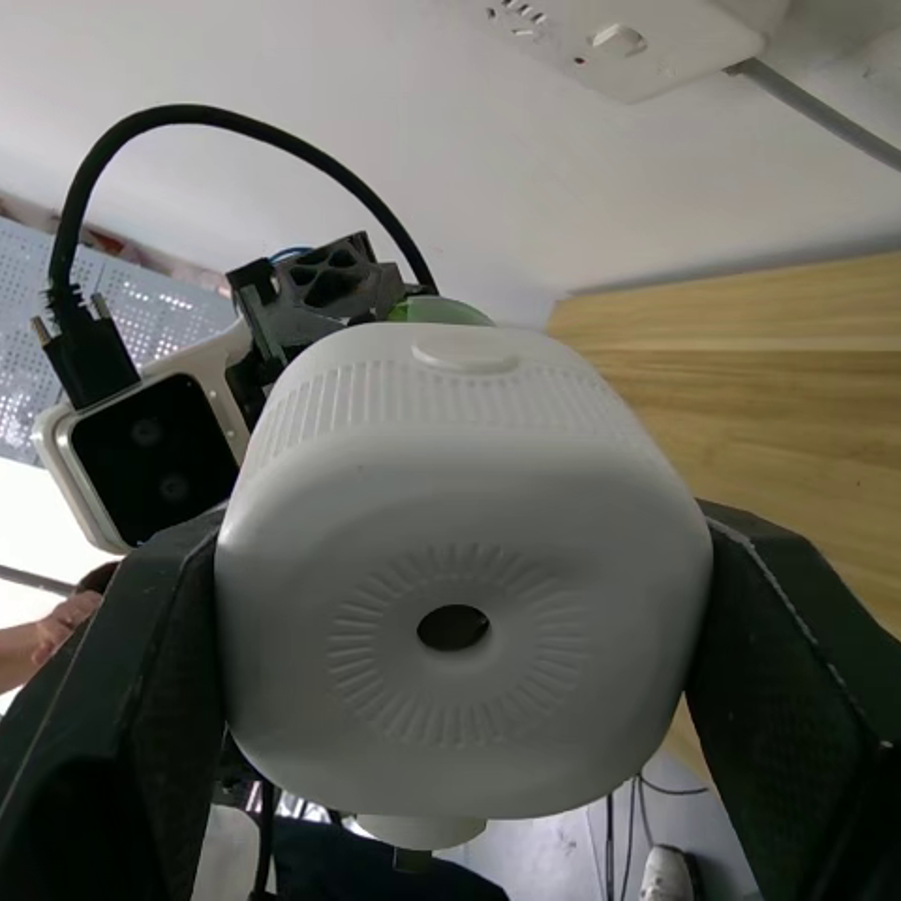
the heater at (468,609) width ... 5 cm
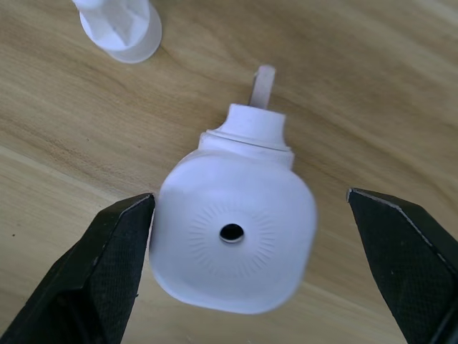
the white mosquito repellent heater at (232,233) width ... 5 cm
